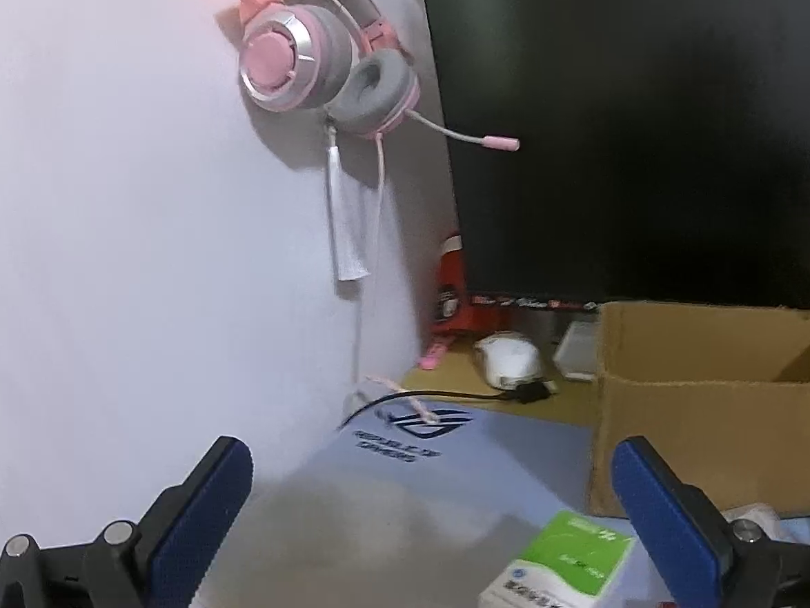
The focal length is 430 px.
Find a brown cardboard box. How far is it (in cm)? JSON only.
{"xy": [769, 407], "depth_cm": 17.3}
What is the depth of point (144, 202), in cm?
24.7
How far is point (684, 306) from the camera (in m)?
0.313
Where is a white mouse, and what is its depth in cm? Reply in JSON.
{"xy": [508, 357], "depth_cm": 44.3}
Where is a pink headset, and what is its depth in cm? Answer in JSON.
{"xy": [298, 46], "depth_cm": 25.7}
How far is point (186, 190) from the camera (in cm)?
27.7
